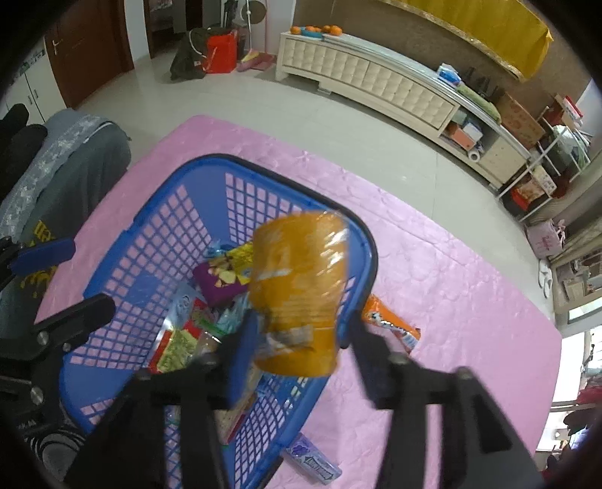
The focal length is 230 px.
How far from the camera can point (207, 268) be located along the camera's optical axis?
197 millimetres

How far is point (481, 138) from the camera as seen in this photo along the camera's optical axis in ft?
3.081

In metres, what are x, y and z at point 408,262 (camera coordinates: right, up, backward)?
(0.144, -0.009, -0.288)

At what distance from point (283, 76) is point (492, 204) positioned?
1555 mm

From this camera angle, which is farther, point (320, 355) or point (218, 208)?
point (218, 208)

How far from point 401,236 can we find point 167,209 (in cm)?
28.6

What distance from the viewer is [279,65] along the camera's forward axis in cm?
107.8

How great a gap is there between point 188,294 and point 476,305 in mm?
395

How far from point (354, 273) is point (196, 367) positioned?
0.116 metres

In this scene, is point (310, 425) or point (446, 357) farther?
point (446, 357)

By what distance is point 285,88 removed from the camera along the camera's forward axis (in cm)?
113.8

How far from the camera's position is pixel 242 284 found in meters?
0.196

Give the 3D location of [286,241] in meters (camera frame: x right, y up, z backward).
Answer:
(-0.007, 0.007, -0.110)

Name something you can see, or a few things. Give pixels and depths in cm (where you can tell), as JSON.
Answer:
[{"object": "small purple box", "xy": [314, 461]}, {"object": "orange wrapper", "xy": [391, 325], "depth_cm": 22.6}, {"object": "orange wrapped packet", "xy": [297, 297], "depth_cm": 10.2}]

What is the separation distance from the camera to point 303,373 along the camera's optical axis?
0.096m

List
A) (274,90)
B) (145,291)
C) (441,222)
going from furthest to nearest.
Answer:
(274,90), (441,222), (145,291)

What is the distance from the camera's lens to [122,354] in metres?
0.158

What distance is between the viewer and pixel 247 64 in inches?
47.12
